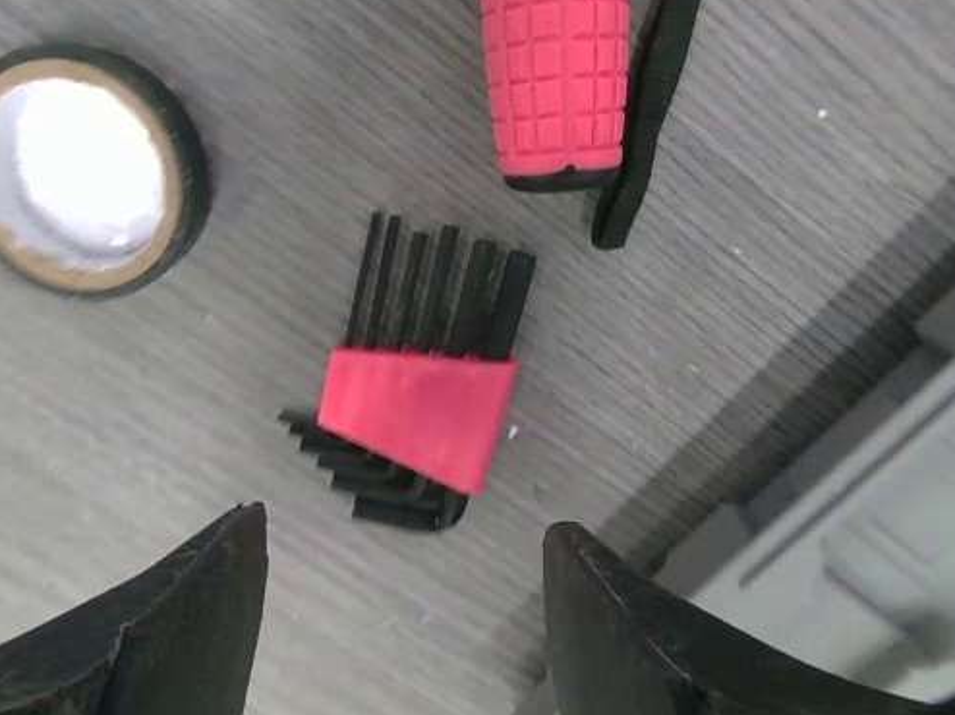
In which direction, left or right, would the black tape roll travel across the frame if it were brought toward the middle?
right
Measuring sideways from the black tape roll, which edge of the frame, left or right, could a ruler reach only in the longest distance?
right
